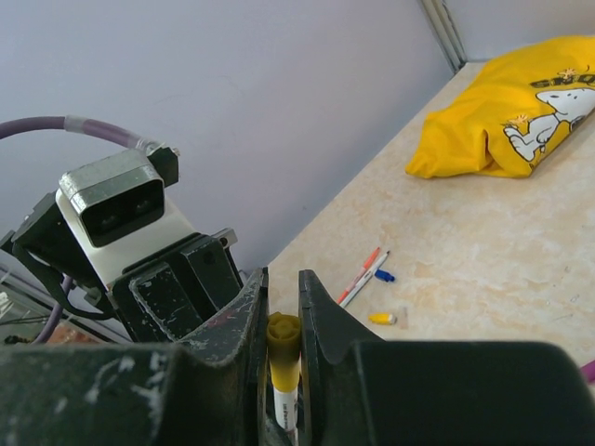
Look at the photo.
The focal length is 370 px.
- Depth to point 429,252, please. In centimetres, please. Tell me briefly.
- Around 55.2 cm.
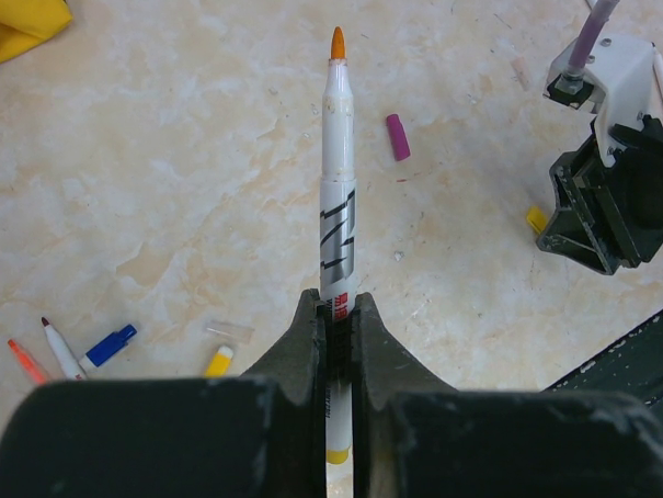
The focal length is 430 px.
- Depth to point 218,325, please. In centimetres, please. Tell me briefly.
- Around 32.7 cm.
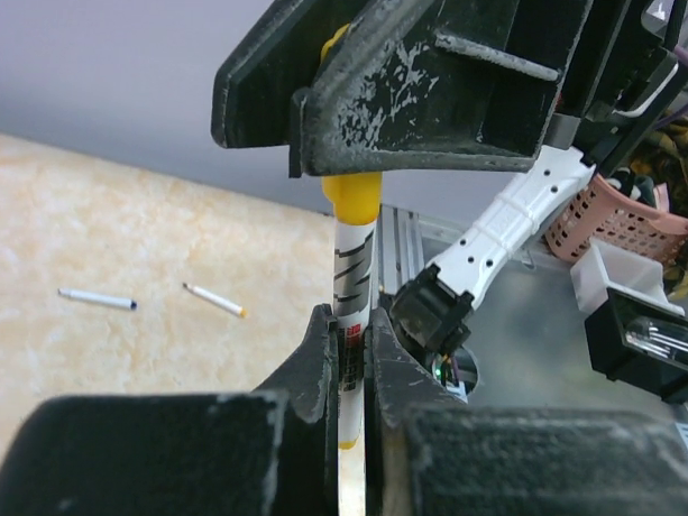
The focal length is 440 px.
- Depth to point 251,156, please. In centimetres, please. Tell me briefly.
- Around 71.4 cm.
